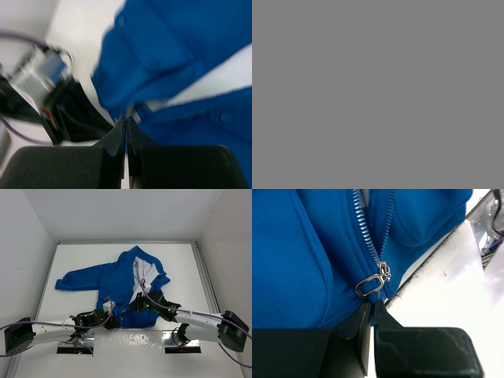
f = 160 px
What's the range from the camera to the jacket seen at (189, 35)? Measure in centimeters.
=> 22.4 cm.
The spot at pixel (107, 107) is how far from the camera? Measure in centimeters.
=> 26.4 cm.
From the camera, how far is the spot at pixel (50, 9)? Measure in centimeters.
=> 61.1 cm.
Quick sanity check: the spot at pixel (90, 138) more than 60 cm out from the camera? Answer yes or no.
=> No.
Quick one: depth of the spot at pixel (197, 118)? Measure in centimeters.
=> 20.5 cm.
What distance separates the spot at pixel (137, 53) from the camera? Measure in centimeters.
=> 26.6 cm.
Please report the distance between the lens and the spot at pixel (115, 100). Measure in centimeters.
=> 25.3 cm.
